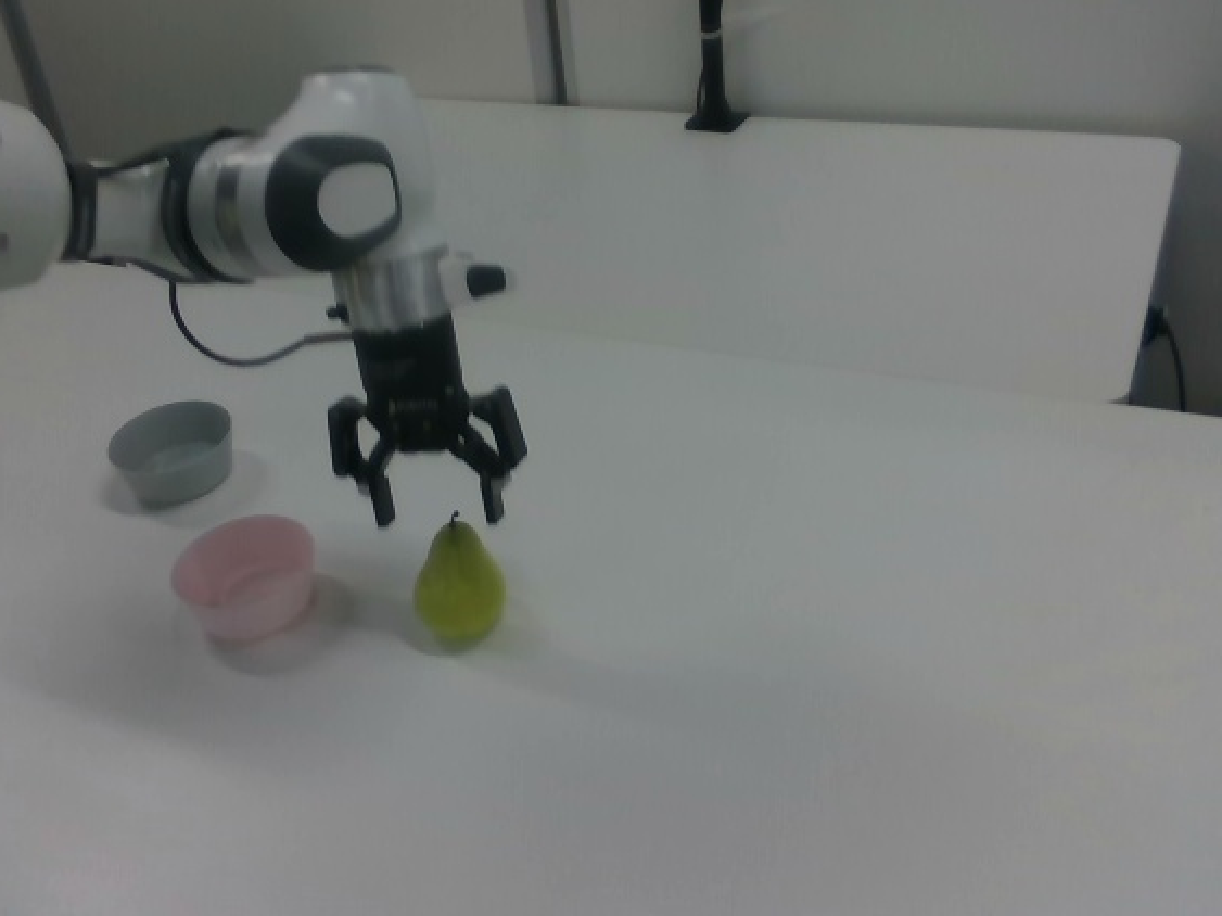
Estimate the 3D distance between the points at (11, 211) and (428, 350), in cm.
35.0
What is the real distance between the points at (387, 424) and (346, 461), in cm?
5.5
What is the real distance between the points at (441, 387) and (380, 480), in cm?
10.4
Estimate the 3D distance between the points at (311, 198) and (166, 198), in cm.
11.2
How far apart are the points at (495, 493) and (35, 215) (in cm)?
42.2
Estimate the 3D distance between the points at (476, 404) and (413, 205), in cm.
15.3
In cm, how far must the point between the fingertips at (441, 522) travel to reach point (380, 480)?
5.7
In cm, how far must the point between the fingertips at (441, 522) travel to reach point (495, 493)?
5.8
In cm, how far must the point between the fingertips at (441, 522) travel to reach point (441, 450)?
6.5
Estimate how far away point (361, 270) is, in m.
0.912
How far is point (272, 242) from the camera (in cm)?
82.4
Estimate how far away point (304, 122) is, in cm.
84.4
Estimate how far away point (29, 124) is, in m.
0.668
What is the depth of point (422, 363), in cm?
93.9
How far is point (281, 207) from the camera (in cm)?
81.5
